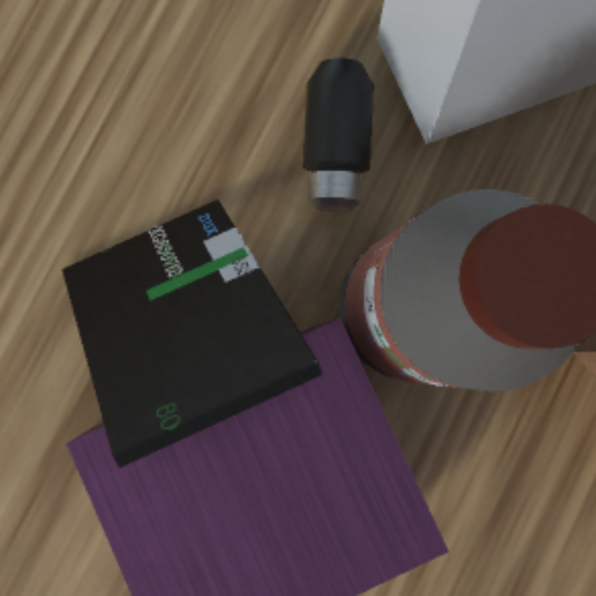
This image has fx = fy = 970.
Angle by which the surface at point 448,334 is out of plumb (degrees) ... 25
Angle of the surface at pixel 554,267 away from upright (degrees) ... 90
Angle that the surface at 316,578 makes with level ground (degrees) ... 0
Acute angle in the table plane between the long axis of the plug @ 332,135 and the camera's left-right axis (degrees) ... 87
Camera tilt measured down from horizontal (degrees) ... 84
